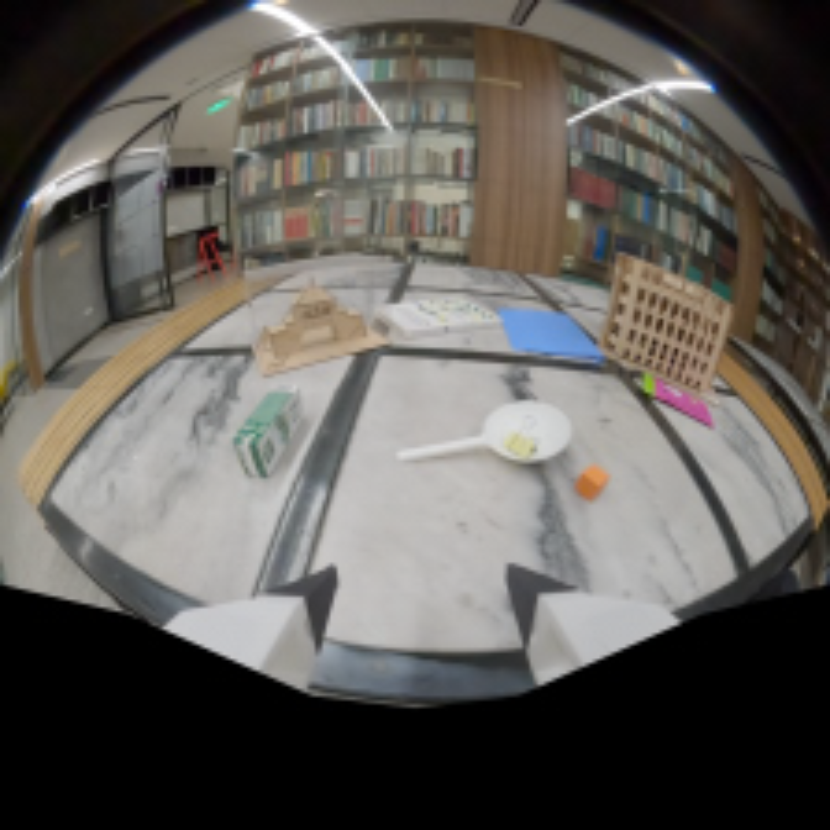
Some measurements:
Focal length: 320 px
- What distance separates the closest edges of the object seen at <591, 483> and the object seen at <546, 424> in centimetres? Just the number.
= 5
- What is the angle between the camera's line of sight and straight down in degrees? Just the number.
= 55
